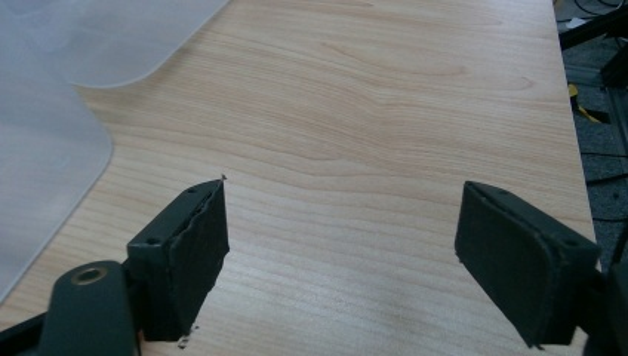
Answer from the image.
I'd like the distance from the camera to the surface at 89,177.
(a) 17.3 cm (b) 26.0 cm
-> a
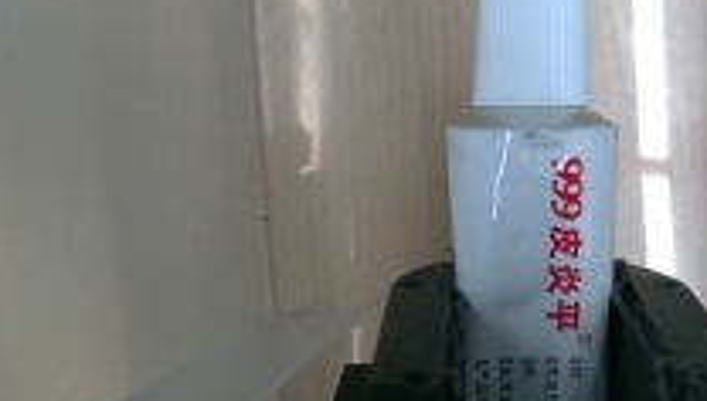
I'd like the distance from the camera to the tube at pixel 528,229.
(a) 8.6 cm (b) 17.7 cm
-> a
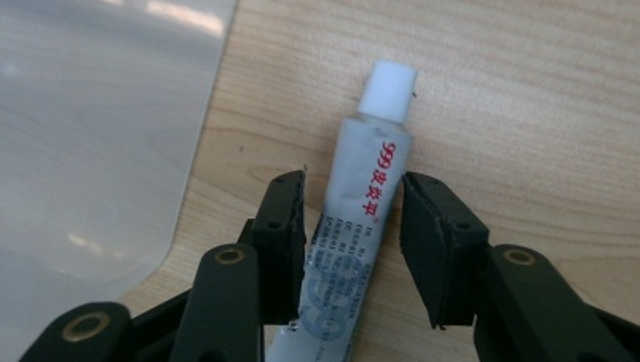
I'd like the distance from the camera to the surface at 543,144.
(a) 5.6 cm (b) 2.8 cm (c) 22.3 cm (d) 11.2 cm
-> d
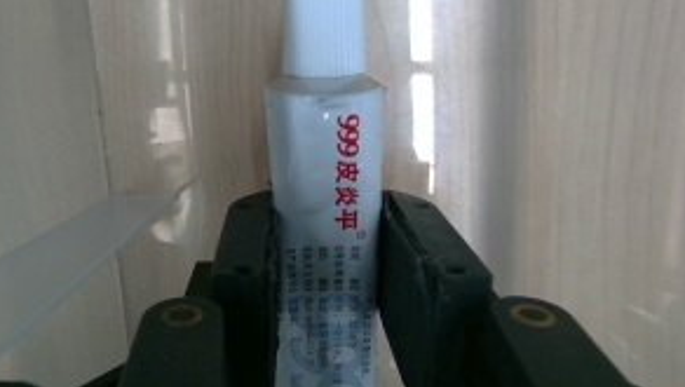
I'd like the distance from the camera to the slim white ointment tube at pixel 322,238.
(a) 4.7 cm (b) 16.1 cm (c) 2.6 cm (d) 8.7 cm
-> d
